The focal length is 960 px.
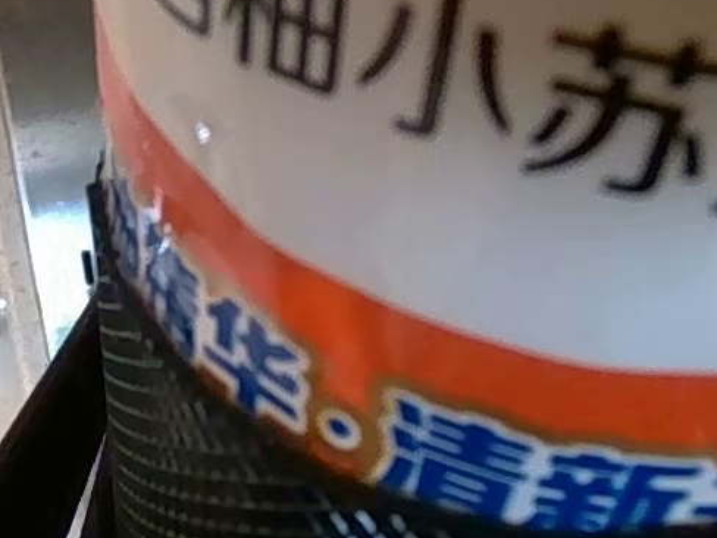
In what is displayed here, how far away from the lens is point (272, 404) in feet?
0.196

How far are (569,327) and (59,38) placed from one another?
414mm

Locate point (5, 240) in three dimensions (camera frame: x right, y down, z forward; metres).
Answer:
(-0.165, -0.013, 0.436)

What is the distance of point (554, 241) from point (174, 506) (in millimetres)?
37

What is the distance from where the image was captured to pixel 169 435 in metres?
0.068

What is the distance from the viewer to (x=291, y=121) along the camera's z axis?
0.050m

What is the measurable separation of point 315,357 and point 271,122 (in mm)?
14

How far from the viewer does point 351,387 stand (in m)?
0.057

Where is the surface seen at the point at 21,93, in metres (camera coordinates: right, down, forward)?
(-0.151, -0.079, 0.421)

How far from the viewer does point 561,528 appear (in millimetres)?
58

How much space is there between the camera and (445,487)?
0.058m

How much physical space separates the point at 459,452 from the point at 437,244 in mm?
14

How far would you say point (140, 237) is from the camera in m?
0.062

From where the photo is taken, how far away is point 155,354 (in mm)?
66

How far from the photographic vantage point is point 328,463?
0.060 meters

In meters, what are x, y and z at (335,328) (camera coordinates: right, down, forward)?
(-0.001, 0.003, 0.055)

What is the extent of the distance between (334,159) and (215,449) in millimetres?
24
